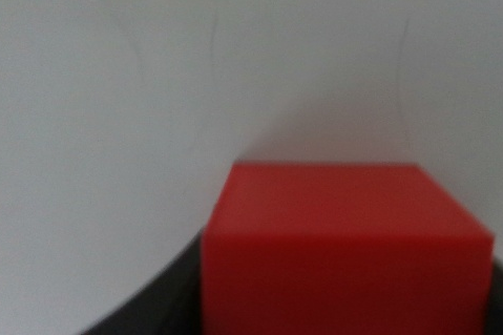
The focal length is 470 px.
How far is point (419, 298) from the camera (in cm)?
8.9
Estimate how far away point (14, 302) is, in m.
0.137
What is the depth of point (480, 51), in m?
0.130
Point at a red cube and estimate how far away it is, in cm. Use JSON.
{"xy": [348, 251], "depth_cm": 8.7}
